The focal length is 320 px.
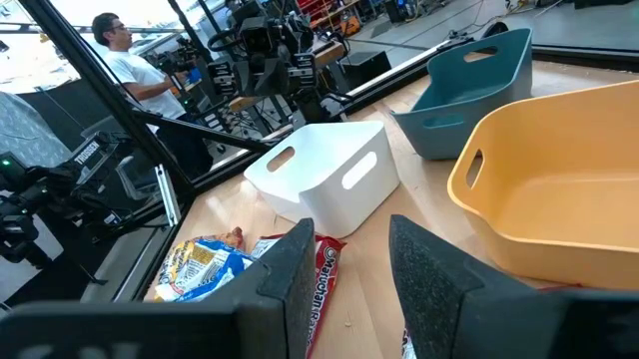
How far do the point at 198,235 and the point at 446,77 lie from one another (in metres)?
0.507

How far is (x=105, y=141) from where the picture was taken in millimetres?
704

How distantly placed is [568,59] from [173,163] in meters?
0.758

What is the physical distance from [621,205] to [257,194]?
505mm

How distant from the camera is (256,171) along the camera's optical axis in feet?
1.621

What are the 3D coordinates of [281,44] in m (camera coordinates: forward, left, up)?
(0.538, 0.064, 0.228)

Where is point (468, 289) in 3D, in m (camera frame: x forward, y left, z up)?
(0.061, -0.028, -0.021)

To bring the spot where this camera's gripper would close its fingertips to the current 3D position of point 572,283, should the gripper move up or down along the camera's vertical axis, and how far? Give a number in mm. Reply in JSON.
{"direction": "down", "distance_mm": 54}

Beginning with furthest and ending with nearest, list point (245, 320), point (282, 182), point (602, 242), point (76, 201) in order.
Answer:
1. point (76, 201)
2. point (282, 182)
3. point (602, 242)
4. point (245, 320)

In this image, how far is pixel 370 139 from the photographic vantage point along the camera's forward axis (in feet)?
1.243

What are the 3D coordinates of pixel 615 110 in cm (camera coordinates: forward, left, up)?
(25.9, -24.0, 5.7)

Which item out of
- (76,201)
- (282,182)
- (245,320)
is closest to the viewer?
(245,320)

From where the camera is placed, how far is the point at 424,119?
0.396 m

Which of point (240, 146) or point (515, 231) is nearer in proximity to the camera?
point (515, 231)

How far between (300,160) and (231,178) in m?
0.310

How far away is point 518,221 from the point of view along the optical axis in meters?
0.291

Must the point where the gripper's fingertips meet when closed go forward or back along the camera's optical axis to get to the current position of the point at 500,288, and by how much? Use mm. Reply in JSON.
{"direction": "back", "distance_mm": 48}

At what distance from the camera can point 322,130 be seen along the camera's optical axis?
50.8 cm

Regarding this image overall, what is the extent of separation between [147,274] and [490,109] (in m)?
0.588

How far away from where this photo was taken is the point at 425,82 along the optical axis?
0.692 metres

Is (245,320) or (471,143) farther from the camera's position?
(471,143)

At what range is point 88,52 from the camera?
0.614m

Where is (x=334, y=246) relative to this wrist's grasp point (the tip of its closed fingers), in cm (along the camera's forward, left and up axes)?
(24.7, -0.6, -5.4)

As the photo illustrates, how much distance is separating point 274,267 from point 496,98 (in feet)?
1.151

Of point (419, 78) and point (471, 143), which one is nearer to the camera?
point (471, 143)

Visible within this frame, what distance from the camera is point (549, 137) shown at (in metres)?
0.299

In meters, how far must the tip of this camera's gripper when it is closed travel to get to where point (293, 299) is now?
0.049
